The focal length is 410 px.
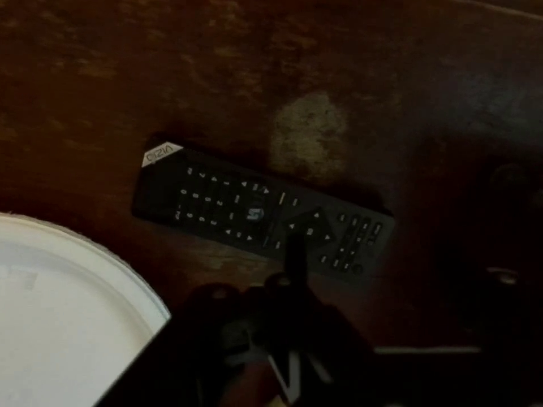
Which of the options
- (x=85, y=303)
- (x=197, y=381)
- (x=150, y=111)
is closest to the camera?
(x=197, y=381)

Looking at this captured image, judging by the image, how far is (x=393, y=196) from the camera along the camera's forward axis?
284mm

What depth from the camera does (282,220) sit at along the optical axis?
0.265m

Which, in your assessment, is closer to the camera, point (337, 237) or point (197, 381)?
point (197, 381)

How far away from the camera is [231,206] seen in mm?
262

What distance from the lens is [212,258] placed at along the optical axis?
1.009 ft

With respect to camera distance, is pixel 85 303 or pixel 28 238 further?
pixel 85 303

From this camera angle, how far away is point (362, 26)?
24.3cm

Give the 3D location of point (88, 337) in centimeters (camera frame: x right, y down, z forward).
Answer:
(-13.1, 9.7, 30.7)

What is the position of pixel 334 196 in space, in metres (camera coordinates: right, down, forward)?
(0.043, -0.005, 0.285)

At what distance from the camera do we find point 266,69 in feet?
0.836

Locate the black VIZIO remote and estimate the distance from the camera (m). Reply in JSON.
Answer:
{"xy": [263, 211], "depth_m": 0.263}

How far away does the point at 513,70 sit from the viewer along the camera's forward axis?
0.815ft

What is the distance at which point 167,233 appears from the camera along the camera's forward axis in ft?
0.985

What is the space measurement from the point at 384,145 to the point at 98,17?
18.9cm

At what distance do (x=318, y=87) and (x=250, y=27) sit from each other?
53 millimetres

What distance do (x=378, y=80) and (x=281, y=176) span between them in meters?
0.087

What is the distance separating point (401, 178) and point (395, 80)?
0.066 metres
